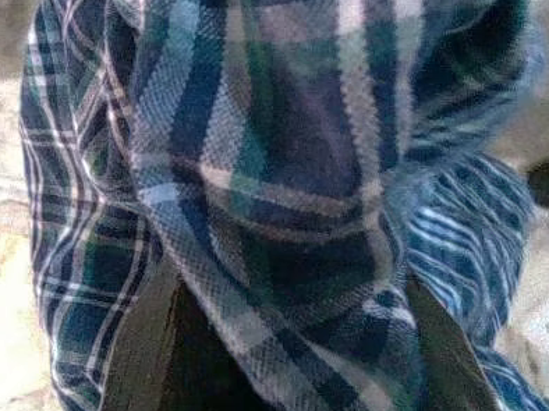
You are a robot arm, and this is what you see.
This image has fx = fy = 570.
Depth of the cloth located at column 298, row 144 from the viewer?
Estimated at 5.8cm.

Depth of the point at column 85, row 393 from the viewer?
Estimated at 11.5cm.

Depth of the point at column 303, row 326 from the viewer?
Estimated at 6.2cm.

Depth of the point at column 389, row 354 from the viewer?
Estimated at 6.3cm.

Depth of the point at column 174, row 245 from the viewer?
Estimated at 6.2cm.

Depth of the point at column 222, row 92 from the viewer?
Estimated at 6.0cm.

